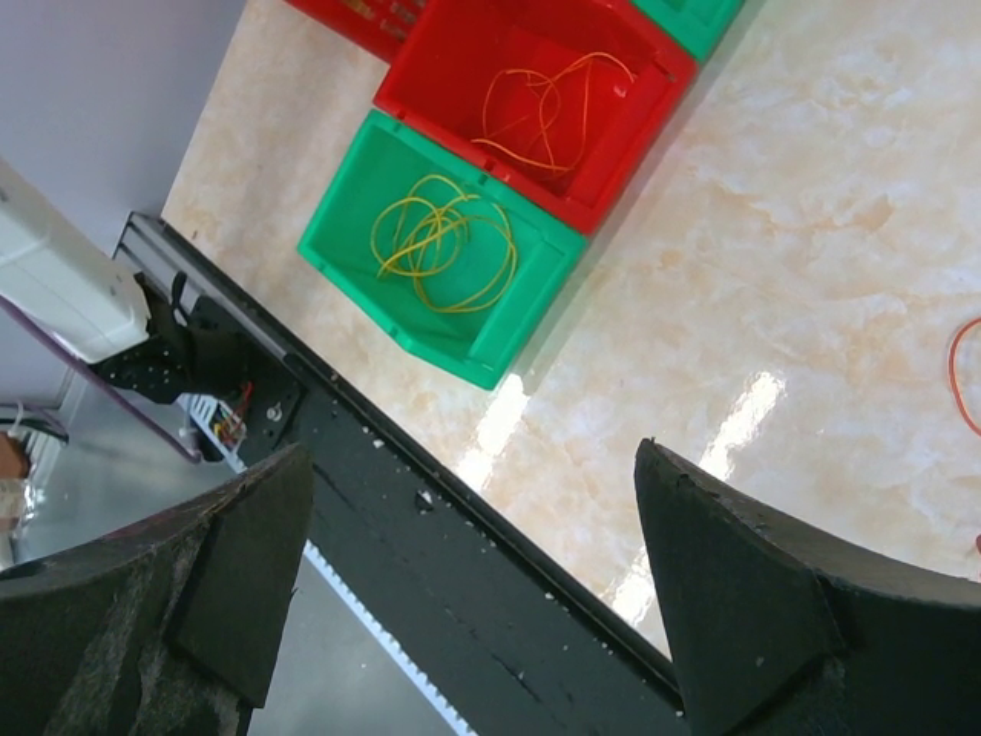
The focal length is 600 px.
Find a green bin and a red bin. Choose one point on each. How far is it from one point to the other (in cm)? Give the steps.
Green bin: pixel (475, 361), depth ≈ 40.2 cm
Red bin: pixel (446, 75), depth ≈ 43.7 cm
Offset in the image plane ≈ 21.0 cm
Depth offset = 43.7 − 40.2 = 3.5 cm
Total distance = √(offset in the image plane² + depth offset²) = √(21.0² + 3.5²) = 21.3 cm
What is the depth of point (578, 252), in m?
0.388
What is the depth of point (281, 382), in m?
0.553
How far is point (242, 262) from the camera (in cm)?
61.8
